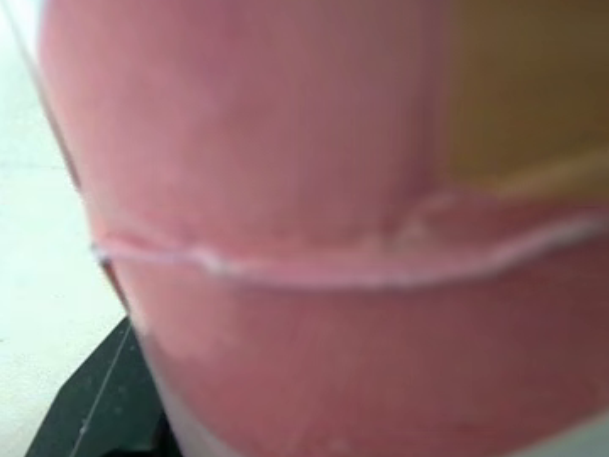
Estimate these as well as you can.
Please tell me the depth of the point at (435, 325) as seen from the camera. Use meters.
Roughly 0.058 meters from the viewpoint.

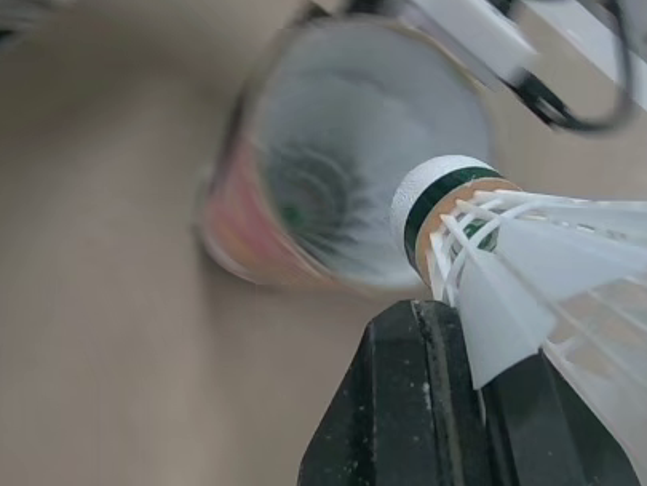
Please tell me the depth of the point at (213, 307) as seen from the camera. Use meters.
Roughly 0.270 meters from the viewpoint.

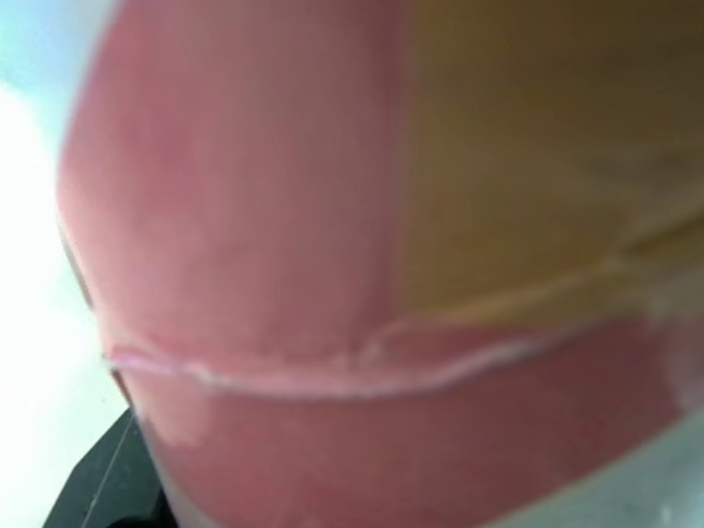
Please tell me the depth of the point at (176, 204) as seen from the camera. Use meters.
Roughly 0.070 meters from the viewpoint.

